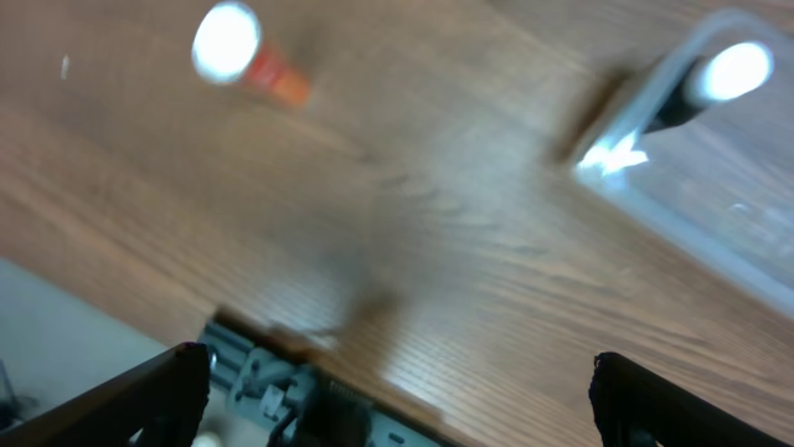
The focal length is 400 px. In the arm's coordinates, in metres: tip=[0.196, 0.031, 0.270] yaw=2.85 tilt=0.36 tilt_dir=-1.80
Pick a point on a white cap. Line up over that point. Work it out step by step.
White cap: at (227, 35)
Going straight down, the gripper lands at: (404, 231)
Offset right in the image ≈ -0.098 m
Offset up in the image ≈ 0.123 m
Image right, in the arm's axes = (cos(yaw), sin(yaw)) = (cos(2.85), sin(2.85)) = (-0.958, 0.287)
Image up, in the arm's axes = (-sin(yaw), cos(yaw)) = (-0.287, -0.958)
Move = offset right × image right + offset up × image up = -0.098 × (-0.958, 0.287) + 0.123 × (-0.287, -0.958) = (0.059, -0.146) m
Target = tip + move = (0.196, 0.031) + (0.059, -0.146) = (0.255, -0.115) m
Length of the move = √(0.059² + (-0.146)²) = 0.157 m
Already lined up (within 0.02 m)? 0.157 ≥ 0.02, so no
